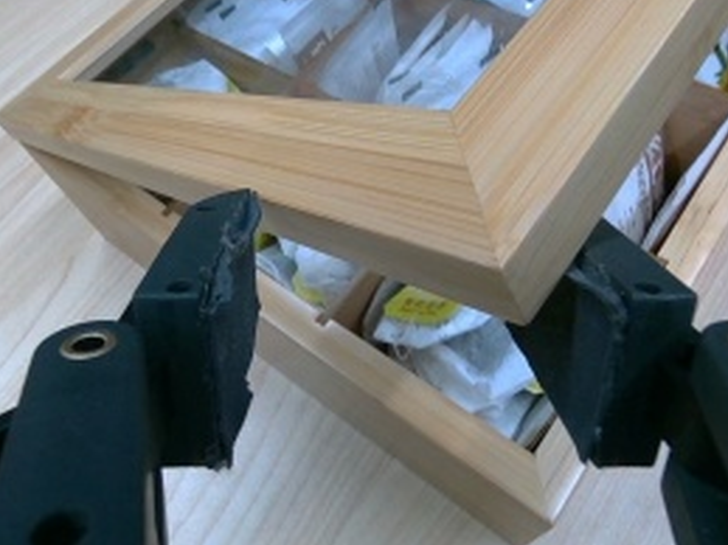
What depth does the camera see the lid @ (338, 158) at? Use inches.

4.6 in.

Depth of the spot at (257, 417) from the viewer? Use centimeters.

24.3 cm.

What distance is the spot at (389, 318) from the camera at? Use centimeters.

18.9 cm.

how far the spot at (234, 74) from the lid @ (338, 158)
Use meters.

0.146 m.

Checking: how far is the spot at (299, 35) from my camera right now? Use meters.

0.247 m.

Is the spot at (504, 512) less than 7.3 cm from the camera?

No.

